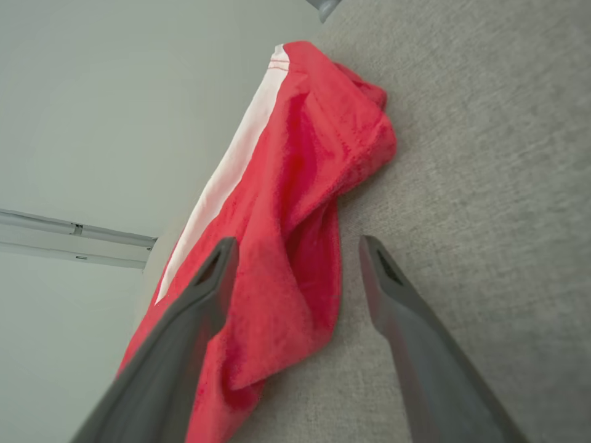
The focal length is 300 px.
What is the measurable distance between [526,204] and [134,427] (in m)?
0.106

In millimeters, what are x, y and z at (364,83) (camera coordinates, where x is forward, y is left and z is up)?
(139, -32, 63)

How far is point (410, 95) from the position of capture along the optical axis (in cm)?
12.8

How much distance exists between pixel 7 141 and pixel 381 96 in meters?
0.904

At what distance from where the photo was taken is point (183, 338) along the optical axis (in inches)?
2.73

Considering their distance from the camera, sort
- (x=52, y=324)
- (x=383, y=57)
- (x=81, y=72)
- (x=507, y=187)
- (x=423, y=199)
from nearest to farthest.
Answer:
(x=507, y=187)
(x=423, y=199)
(x=383, y=57)
(x=81, y=72)
(x=52, y=324)

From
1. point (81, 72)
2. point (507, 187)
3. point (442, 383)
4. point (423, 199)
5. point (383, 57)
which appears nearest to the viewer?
point (442, 383)

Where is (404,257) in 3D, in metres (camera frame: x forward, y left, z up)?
(0.111, -0.040, -0.013)

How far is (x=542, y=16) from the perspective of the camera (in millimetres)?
93

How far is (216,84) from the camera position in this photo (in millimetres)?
595

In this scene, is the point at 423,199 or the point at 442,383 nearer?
the point at 442,383

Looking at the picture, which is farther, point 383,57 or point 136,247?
point 136,247

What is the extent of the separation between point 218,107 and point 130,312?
820 millimetres

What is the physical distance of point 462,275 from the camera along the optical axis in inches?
3.70

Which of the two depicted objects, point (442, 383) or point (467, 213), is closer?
point (442, 383)

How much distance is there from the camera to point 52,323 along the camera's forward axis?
36.34 inches

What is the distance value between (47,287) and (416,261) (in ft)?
3.902

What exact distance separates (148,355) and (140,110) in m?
0.695

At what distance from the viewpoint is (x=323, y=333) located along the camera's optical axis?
0.404ft

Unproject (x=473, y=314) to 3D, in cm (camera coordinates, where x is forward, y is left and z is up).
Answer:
(8.9, -5.2, -2.7)

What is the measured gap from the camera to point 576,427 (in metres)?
0.066

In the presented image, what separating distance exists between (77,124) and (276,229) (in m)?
0.750

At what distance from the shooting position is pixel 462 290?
0.305 feet
